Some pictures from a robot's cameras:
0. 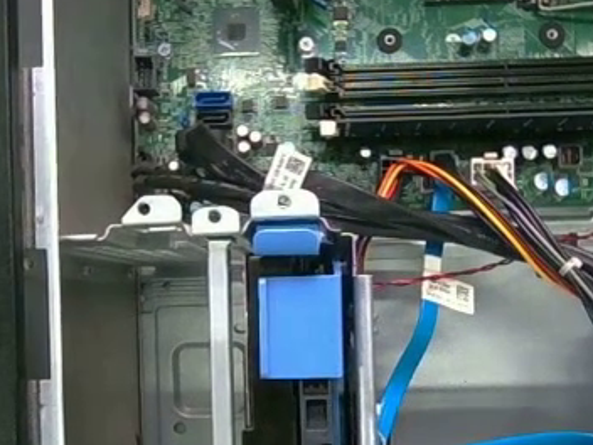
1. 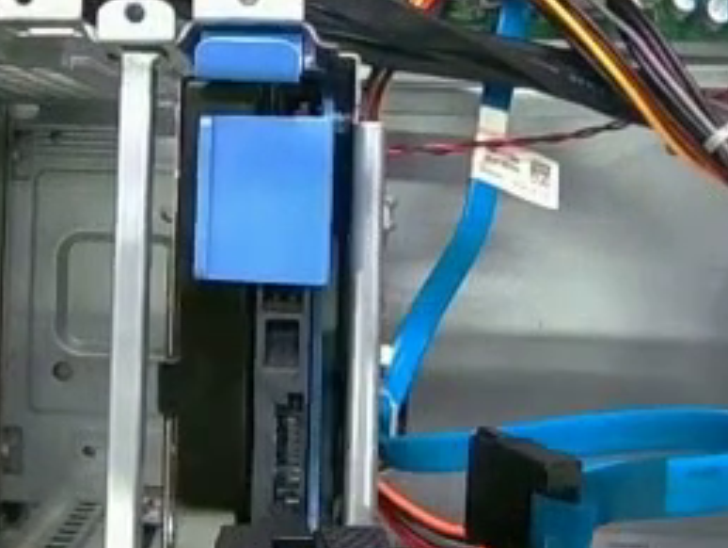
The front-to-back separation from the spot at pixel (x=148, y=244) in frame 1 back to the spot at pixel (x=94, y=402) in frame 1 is 0.153 meters.
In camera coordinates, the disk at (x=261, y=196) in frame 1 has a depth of 0.176 meters.
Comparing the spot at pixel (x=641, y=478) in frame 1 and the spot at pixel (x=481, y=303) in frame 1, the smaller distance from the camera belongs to the spot at pixel (x=641, y=478) in frame 1.
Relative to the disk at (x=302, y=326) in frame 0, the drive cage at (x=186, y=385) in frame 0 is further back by 0.147 meters.
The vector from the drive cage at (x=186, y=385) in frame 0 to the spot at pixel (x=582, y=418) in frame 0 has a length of 0.193 meters.
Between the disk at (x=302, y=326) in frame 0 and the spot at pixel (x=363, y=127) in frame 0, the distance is 0.150 meters.
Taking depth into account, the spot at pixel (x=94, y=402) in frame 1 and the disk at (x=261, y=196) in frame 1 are 0.179 meters apart.
